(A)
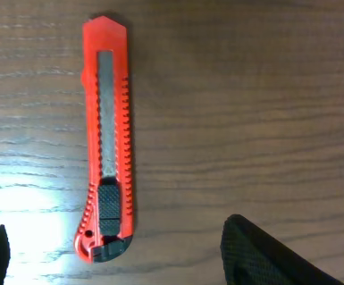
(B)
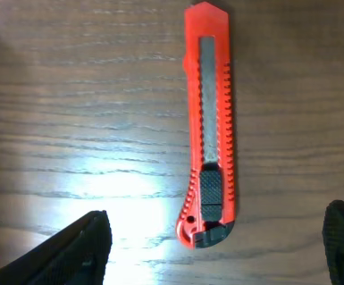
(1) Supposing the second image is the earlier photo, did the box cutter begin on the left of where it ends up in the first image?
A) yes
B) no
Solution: B)
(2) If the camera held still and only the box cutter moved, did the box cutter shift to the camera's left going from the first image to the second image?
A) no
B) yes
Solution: A)
